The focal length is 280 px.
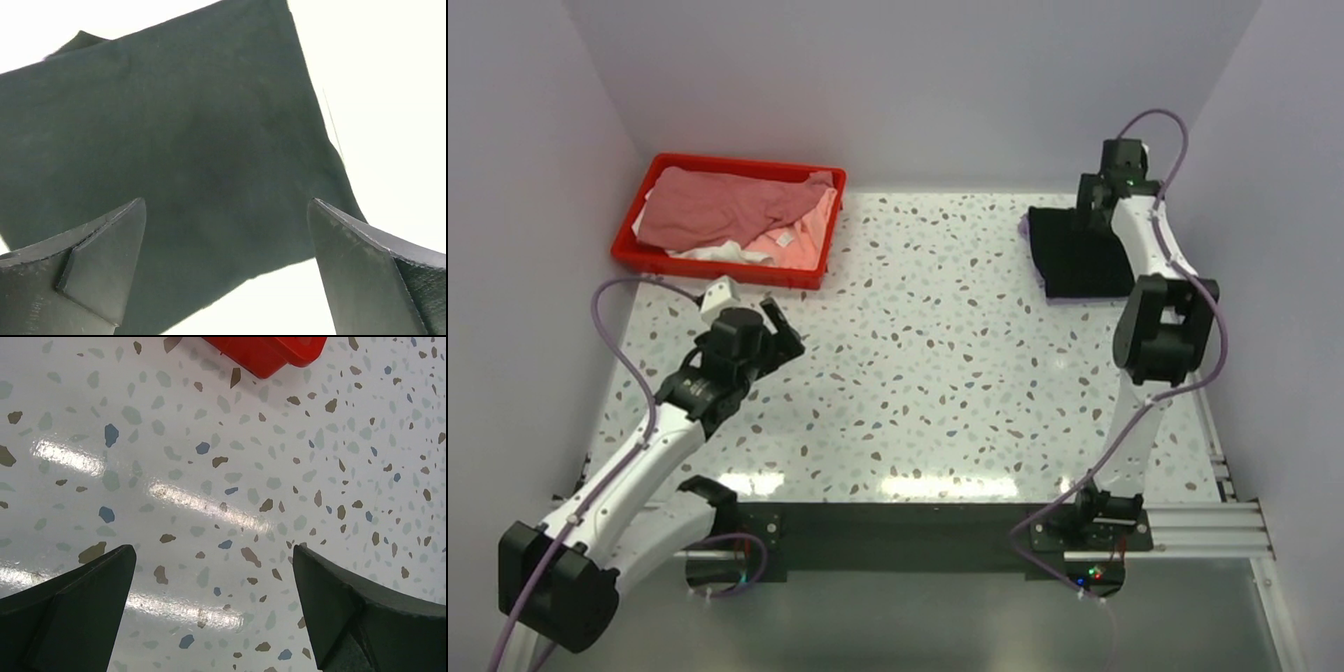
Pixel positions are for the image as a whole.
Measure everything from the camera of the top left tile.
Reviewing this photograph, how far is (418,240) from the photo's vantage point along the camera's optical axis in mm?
285

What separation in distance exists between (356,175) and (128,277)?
25.5 cm

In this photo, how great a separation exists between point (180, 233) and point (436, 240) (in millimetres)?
252

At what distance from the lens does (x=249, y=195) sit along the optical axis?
0.234 meters

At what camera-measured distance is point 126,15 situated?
21.6 cm

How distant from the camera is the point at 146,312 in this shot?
233 mm

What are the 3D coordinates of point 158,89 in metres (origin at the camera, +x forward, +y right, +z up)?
(0.220, -0.050, 0.061)

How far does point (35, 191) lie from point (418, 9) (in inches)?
13.46

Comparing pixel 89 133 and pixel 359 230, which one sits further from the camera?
pixel 89 133

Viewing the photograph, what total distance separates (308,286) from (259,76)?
22.9 cm

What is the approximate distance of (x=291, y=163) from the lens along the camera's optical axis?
0.236 metres

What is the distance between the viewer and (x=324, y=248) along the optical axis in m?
0.123

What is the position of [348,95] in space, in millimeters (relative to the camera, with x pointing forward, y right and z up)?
(276, 124, 72)

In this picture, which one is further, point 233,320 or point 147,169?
point 233,320

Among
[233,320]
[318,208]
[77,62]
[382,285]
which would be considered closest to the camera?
[382,285]

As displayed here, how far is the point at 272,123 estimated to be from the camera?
0.769 ft

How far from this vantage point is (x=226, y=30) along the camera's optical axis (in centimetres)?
21.7
